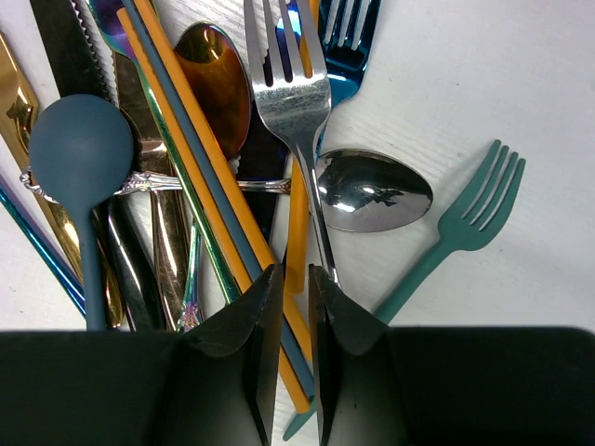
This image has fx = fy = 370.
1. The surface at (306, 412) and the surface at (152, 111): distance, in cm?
Approximately 15.0 centimetres
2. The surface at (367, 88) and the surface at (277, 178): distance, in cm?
Approximately 5.2 centimetres
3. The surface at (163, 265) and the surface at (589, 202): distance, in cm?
Approximately 19.0 centimetres
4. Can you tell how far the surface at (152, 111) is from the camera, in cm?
Approximately 13.9 centimetres
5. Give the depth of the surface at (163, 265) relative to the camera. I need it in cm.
Approximately 16.2 centimetres
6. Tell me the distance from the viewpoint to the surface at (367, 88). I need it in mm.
Approximately 148 millimetres
